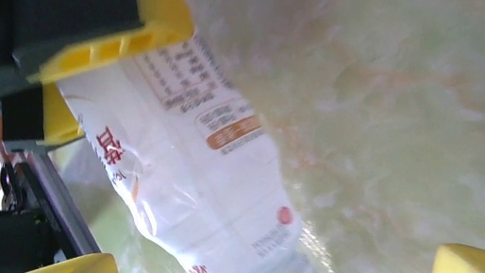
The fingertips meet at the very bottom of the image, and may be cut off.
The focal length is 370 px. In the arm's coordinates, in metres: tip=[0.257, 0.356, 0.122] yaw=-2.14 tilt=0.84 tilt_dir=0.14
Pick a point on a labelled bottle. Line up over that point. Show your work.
Labelled bottle: at (184, 149)
Spot straight below the gripper: (403, 224)
Offset right in the picture: about -0.049 m
Offset up in the picture: about 0.034 m
Picture right, in the arm's axes = (cos(yaw), sin(yaw)) = (cos(-2.14), sin(-2.14)) = (-0.539, -0.842)
Picture up, in the arm's axes = (-sin(yaw), cos(yaw)) = (0.842, -0.539)
Move = offset right * picture right + offset up * picture up = -0.049 * (-0.539, -0.842) + 0.034 * (0.842, -0.539) = (0.055, 0.023) m
Target = tip + move = (0.257, 0.356) + (0.055, 0.023) = (0.312, 0.379) m
Distance to move = sqrt(0.055^2 + 0.023^2) = 0.060 m
Lined up before the move (within 0.02 m)? 0.060 >= 0.02, so no
